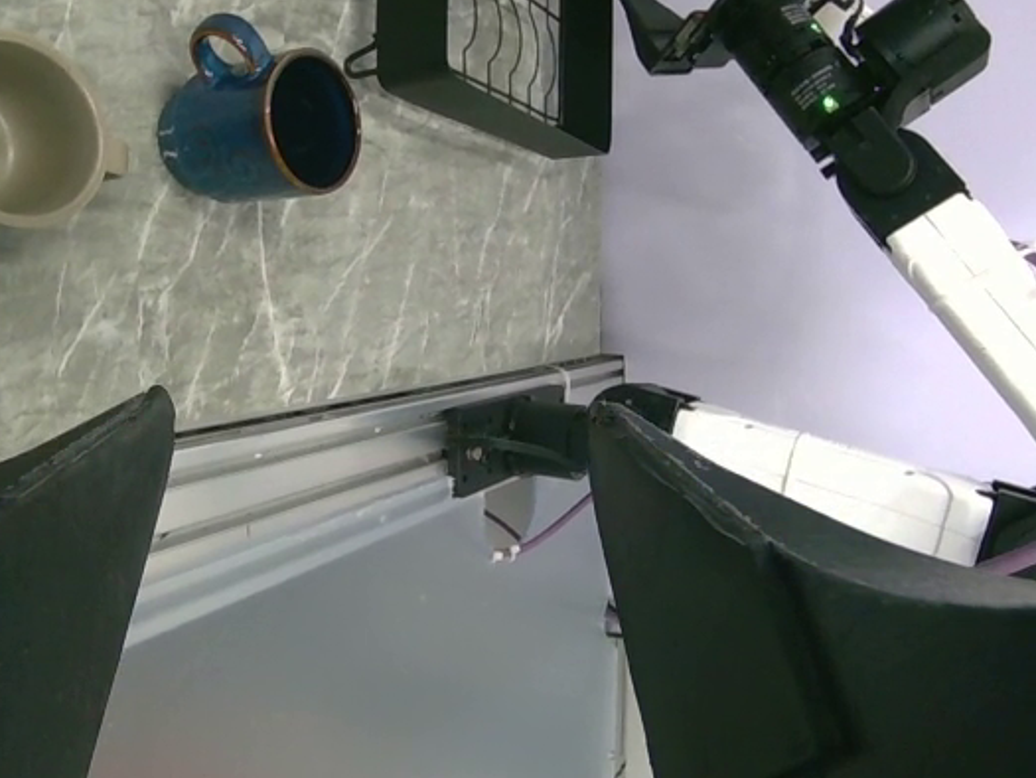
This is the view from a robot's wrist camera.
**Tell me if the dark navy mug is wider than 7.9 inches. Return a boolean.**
False

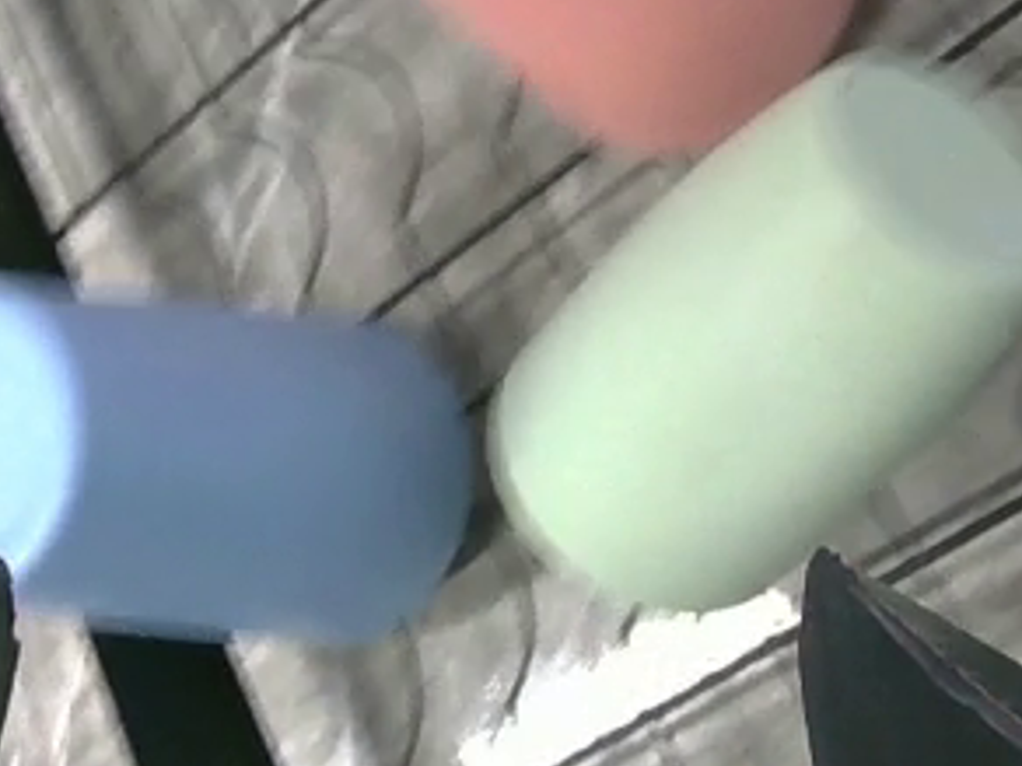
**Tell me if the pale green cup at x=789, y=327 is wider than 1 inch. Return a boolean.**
True

